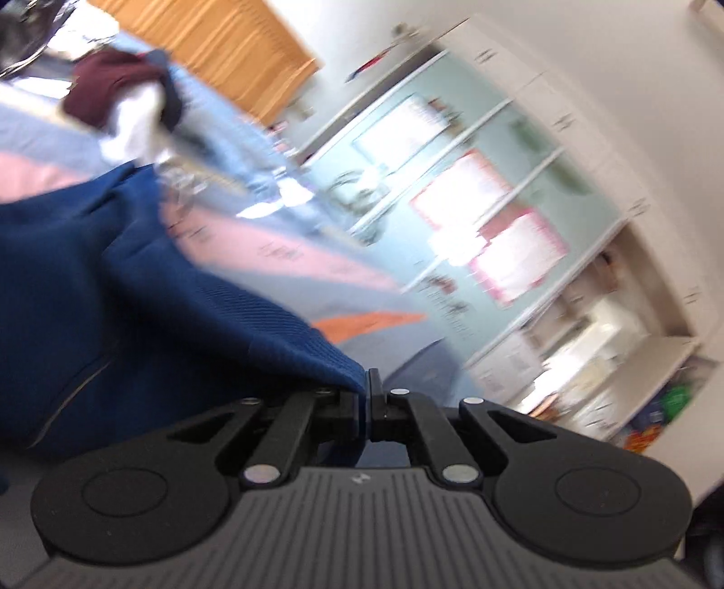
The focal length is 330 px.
The picture puts the surface at (602, 224) at a depth of 6.5 ft.
From the viewpoint of this photo, the surface at (409, 115) is 7.7 ft away.
Between the surface at (125, 94) and the surface at (273, 64), the one that comes first in depth is the surface at (125, 94).
The camera's distance to the surface at (570, 416) comes out to 8.4 ft.
